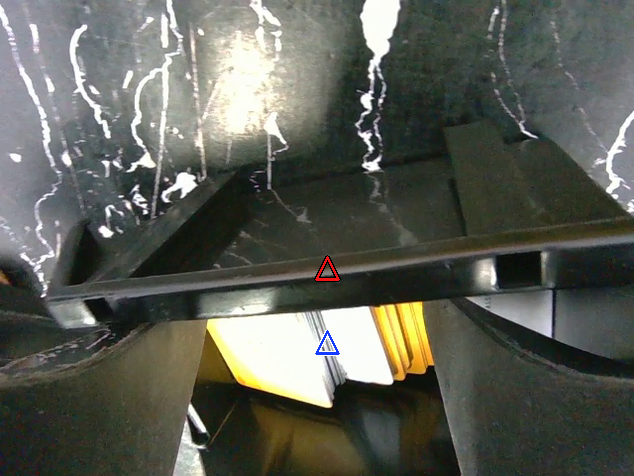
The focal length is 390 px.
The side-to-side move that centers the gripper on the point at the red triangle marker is 0.3 centimeters right.
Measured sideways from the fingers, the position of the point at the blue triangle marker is 0.4 centimeters right.
